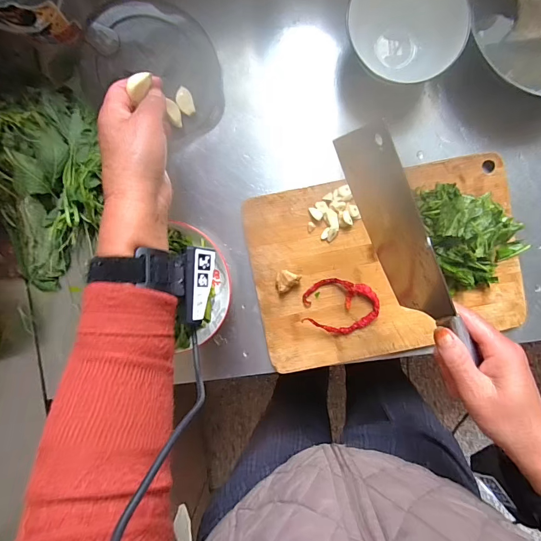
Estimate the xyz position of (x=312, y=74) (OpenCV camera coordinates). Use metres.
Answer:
(0.088, -0.405, 0.741)

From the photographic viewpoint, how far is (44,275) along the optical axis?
464 mm

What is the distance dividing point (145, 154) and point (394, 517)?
31.5cm

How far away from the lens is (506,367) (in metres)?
0.281

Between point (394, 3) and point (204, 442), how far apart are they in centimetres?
136.4

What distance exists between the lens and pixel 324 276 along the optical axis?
0.440m

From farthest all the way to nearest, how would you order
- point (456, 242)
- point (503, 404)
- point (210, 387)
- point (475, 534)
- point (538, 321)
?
1. point (210, 387)
2. point (538, 321)
3. point (456, 242)
4. point (503, 404)
5. point (475, 534)

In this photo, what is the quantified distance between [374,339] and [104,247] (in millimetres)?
316

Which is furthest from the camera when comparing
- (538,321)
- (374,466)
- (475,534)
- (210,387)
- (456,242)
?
(210,387)

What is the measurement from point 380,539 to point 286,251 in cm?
29.4

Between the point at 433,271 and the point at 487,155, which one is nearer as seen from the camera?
the point at 433,271

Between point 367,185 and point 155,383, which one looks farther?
point 367,185

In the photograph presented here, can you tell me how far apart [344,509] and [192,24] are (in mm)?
497

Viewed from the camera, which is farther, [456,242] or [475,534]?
[456,242]

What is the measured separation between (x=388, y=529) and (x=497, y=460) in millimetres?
157

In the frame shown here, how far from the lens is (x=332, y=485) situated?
0.902ft

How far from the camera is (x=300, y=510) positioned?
0.256m

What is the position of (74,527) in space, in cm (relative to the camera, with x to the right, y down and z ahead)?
(-11.4, 15.0, 22.5)

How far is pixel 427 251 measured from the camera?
289 millimetres

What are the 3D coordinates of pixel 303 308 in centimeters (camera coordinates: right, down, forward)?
(4.1, 4.7, 44.4)

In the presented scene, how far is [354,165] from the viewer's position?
32.4 centimetres

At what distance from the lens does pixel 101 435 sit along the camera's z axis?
0.246m

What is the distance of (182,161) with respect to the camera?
0.457 m
